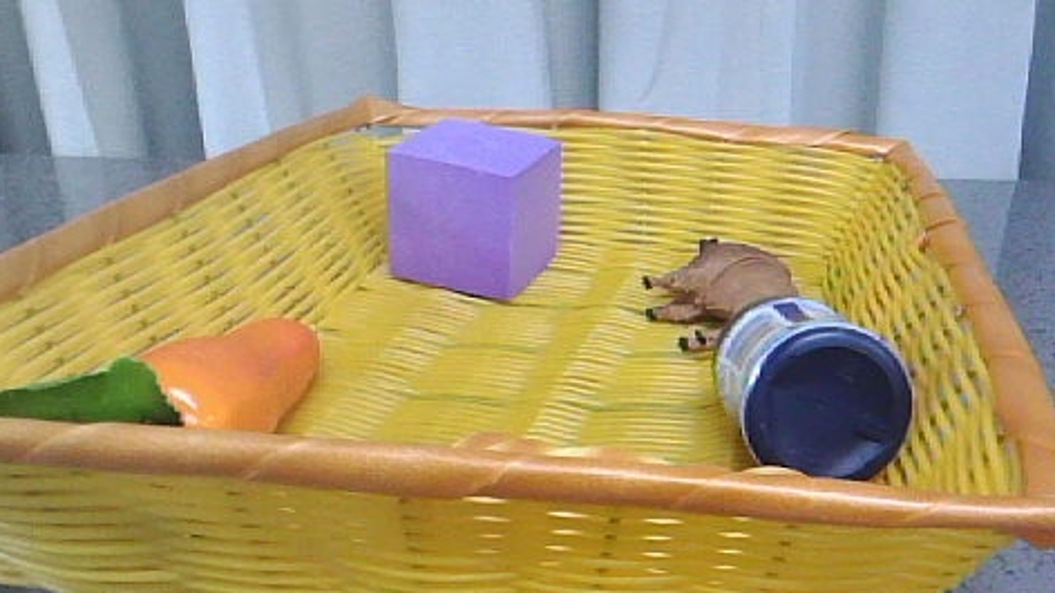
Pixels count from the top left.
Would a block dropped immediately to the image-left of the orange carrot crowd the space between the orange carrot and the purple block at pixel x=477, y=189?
no

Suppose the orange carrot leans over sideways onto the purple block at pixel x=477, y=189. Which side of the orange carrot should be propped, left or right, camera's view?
right

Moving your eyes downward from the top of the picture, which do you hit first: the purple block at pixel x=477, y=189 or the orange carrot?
the purple block

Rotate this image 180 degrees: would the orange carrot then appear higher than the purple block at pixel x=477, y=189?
yes

